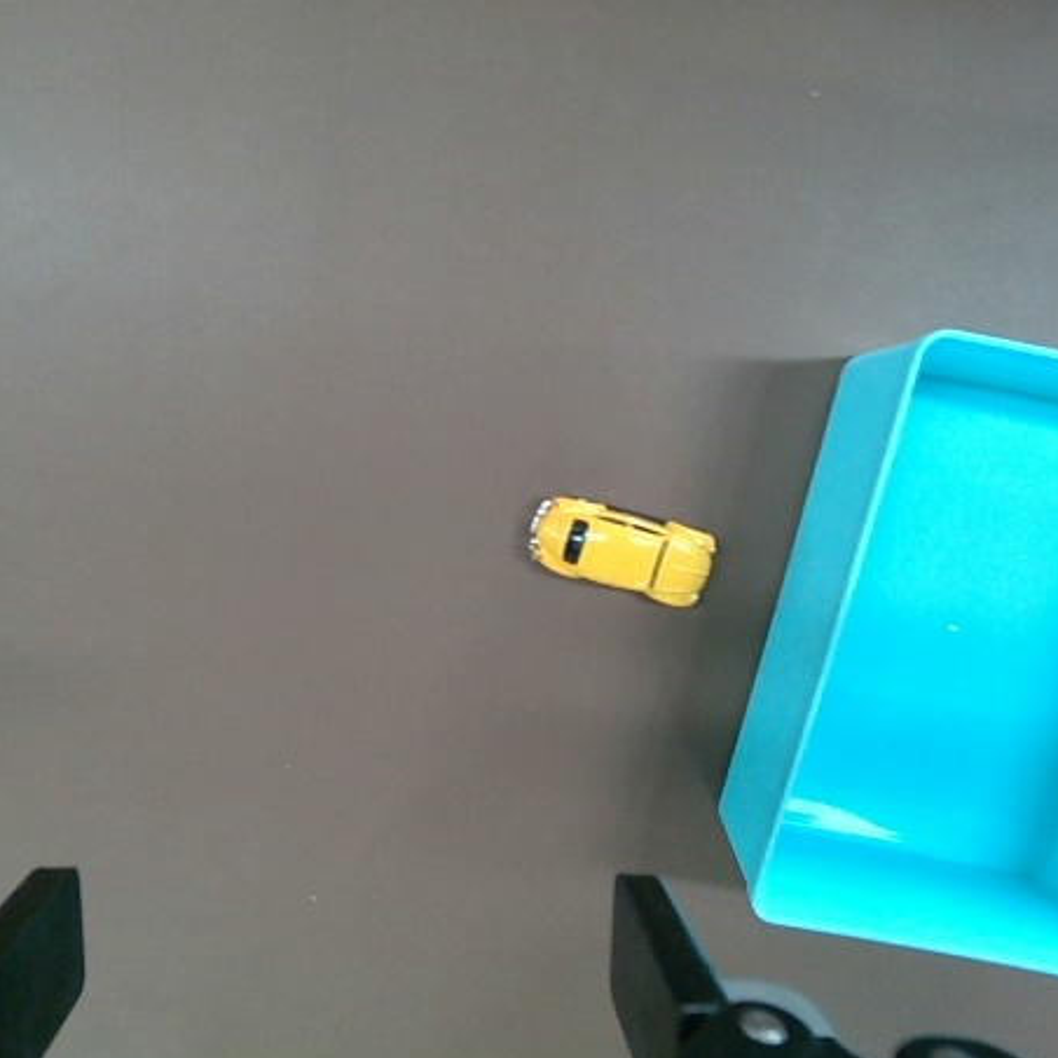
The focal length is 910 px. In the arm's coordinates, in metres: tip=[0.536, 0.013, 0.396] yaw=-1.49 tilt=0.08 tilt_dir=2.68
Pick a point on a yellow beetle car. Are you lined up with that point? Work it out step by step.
Yellow beetle car: pixel (584, 539)
Where the gripper would land: (416, 545)
Offset right in the image: about 0.095 m
Offset up in the image: about 0.009 m
Image right, in the arm's axes = (cos(yaw), sin(yaw)) = (cos(-1.49), sin(-1.49)) = (0.081, -0.997)
Image up, in the arm's axes = (-sin(yaw), cos(yaw)) = (0.997, 0.081)
Move = offset right * image right + offset up * image up = 0.095 * (0.081, -0.997) + 0.009 * (0.997, 0.081) = (0.017, -0.094) m
Goal = tip + move = (0.536, 0.013) + (0.017, -0.094) = (0.553, -0.081) m
Distance to move = sqrt(0.017^2 + (-0.094)^2) = 0.096 m
Lined up (within 0.02 m)? 0.096 >= 0.02, so no
